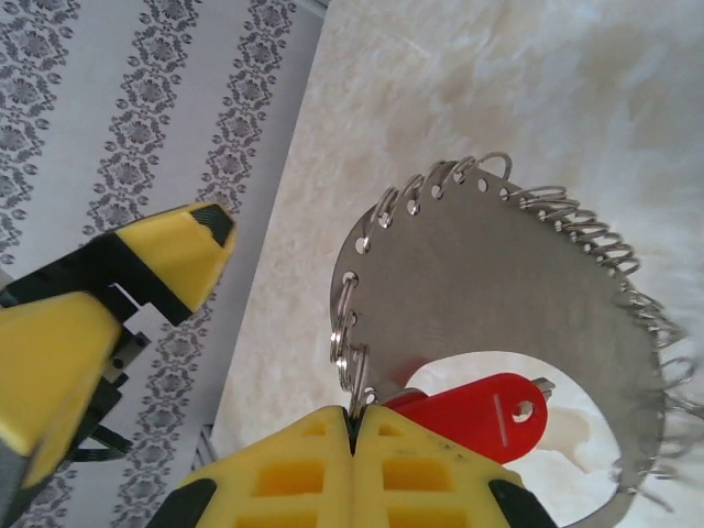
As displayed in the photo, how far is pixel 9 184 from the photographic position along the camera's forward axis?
0.540 metres

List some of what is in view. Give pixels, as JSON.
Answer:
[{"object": "keyring", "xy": [484, 286]}, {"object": "key", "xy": [484, 413]}]

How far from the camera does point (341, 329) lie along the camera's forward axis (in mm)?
105

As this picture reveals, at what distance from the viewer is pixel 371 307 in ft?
0.353

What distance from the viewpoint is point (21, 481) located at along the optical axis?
0.113 metres

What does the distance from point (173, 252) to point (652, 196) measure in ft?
0.804

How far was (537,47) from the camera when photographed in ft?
0.985

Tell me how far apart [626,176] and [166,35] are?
0.618 meters

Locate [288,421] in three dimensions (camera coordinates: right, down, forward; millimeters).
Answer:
(-71, 170, 480)

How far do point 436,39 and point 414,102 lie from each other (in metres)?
0.062

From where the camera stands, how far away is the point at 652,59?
23.2 centimetres

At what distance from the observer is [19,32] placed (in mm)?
522

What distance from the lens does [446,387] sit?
30.3 cm

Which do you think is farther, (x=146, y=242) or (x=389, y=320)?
(x=146, y=242)

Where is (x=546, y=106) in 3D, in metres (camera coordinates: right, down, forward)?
(0.128, -0.108, 0.284)

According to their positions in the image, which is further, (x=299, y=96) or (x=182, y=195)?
(x=299, y=96)

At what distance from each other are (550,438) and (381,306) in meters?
0.181

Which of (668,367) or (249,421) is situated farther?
(249,421)
